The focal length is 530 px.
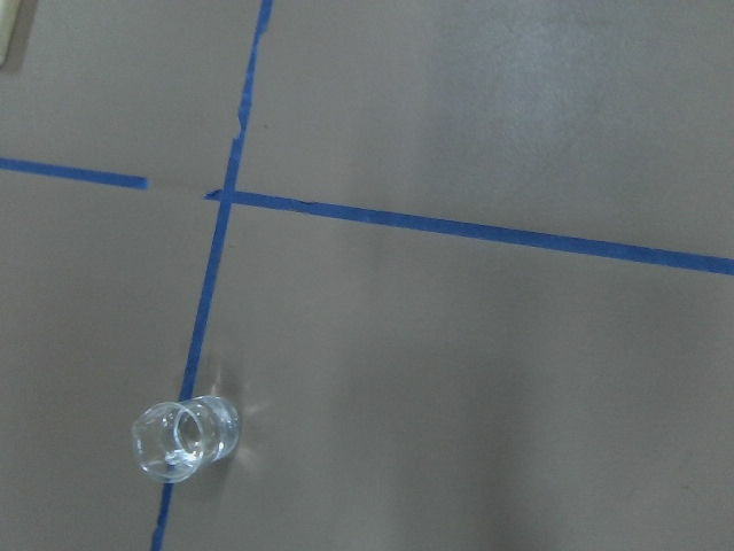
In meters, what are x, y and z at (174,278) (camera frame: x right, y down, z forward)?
(-0.150, 0.004, 0.411)

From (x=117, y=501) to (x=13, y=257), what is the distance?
21.9cm

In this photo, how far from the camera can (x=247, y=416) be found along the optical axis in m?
0.388

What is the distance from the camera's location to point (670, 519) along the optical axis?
325mm

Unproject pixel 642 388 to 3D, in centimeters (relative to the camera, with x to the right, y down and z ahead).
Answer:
(17.4, 7.3, 33.6)

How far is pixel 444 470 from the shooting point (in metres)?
0.356

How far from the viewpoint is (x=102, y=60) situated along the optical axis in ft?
1.458

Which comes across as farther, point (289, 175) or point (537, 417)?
point (289, 175)

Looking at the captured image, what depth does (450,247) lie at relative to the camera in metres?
0.369

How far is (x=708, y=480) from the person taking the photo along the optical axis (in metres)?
0.323

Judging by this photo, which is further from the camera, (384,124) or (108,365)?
(108,365)

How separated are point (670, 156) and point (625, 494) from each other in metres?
0.218

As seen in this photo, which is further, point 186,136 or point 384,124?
point 186,136

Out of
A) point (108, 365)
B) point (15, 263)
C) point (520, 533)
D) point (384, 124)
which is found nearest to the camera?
point (520, 533)

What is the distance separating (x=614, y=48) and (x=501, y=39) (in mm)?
75

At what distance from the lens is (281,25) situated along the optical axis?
16.26 inches

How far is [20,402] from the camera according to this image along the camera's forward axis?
1.405 feet

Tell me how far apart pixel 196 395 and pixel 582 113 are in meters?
0.341

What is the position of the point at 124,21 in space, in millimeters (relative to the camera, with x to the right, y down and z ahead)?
(-205, -212, 444)

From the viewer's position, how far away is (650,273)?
0.341 m

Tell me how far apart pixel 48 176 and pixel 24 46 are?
12.4 centimetres

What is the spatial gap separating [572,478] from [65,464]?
1.233ft

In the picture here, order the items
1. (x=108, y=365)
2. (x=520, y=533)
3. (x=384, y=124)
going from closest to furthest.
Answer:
1. (x=520, y=533)
2. (x=384, y=124)
3. (x=108, y=365)
